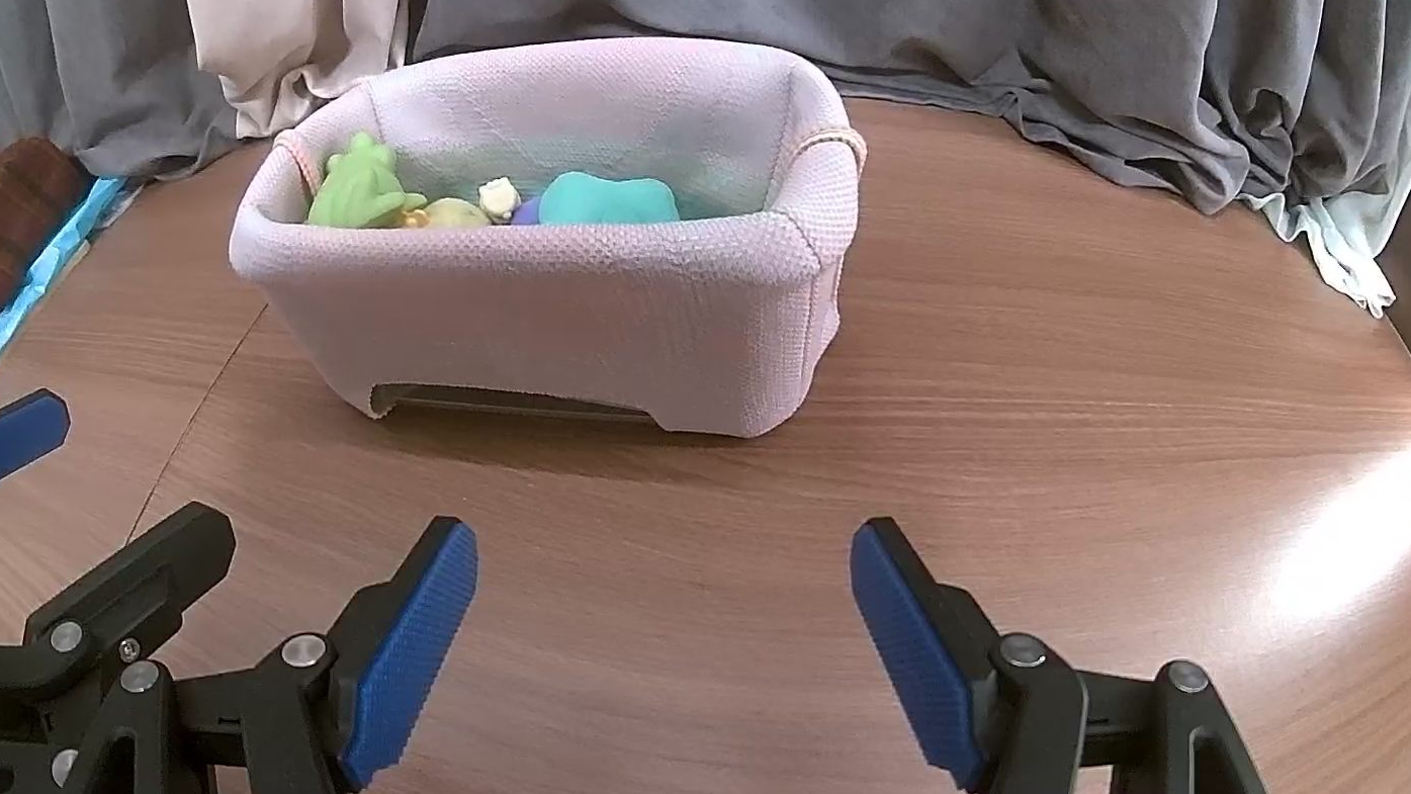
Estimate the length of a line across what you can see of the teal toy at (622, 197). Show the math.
Physical span ≈ 5.8 cm
Edges: (540, 197), (674, 197)
Span in the image = 674 - 540 = 134 px
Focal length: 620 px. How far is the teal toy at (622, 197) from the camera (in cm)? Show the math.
Distance from the camera = focal length * physical span / span in the image = 620 * 5.8 / 134 = 26.8 cm
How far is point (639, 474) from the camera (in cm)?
23.8
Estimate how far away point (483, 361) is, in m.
0.215
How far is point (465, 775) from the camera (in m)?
0.159
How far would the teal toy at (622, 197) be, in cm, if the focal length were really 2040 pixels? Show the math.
Distance from the camera = focal length * physical span / span in the image = 2040 * 5.8 / 134 = 88.3 cm
